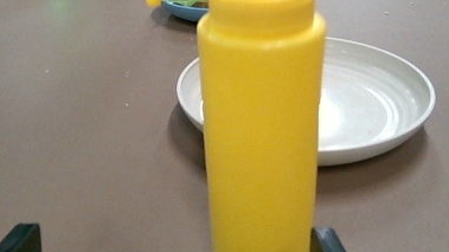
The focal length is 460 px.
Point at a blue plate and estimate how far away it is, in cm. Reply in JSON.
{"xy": [174, 8], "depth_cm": 57.4}
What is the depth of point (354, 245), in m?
0.244
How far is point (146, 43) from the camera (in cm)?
53.2
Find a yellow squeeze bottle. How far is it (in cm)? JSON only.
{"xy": [261, 33], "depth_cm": 14.9}
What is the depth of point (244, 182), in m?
0.175
